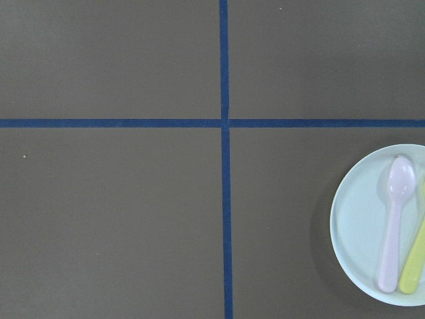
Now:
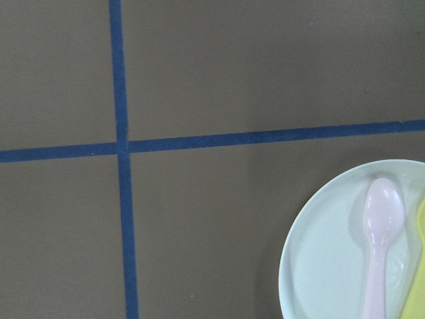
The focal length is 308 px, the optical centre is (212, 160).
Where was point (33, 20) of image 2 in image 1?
out of view
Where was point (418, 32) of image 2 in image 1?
out of view
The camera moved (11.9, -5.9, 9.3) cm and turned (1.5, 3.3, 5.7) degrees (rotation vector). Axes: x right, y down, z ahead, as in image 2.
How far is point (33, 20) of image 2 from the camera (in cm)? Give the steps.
Match in image 1: out of view, so can't triangulate
Depth ≈ 25.7 cm
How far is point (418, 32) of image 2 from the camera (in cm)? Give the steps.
Match in image 1: out of view, so can't triangulate
Depth ≈ 26.8 cm
